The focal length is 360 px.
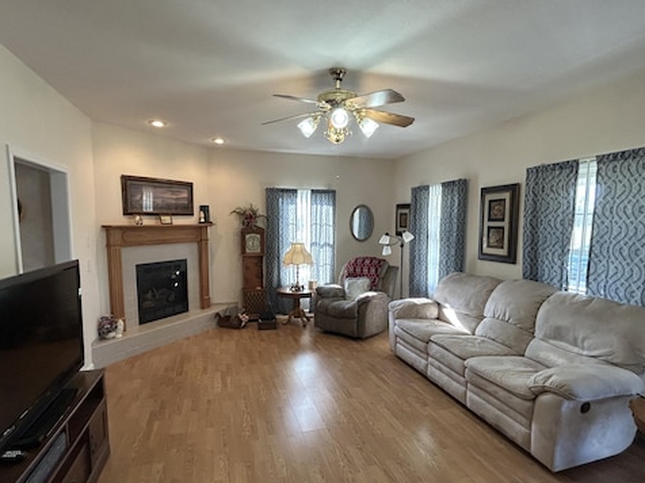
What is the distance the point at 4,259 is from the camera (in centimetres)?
222

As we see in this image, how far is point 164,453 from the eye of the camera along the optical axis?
7.53ft

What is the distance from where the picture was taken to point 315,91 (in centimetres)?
300

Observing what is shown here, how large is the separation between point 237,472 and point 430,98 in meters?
3.22

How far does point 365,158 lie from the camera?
615 centimetres

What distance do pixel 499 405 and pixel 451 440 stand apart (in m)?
0.43

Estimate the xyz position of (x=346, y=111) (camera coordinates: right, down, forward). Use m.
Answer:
(0.17, -0.92, 2.62)

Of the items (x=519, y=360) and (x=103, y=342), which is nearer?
(x=519, y=360)

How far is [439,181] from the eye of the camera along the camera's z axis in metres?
5.05

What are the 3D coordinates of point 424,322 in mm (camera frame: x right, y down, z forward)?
(1127, 910, 3931)

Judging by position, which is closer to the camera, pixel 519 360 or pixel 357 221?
pixel 519 360

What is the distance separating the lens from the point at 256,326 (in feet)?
17.3

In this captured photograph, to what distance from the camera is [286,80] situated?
2.75 meters

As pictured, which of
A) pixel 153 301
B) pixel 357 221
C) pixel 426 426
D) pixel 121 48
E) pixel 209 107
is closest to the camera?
pixel 121 48

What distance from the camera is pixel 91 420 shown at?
2.00m

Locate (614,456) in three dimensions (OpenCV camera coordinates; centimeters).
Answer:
(195, 144, 234)

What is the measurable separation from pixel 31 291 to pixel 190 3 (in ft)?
5.25

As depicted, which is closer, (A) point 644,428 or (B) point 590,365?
(A) point 644,428

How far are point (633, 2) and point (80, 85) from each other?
3.62 metres

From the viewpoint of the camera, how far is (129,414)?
2776 millimetres

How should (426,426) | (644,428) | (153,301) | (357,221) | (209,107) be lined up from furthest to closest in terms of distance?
1. (357,221)
2. (153,301)
3. (209,107)
4. (426,426)
5. (644,428)

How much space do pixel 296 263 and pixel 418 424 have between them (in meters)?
3.00

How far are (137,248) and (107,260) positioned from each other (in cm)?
39
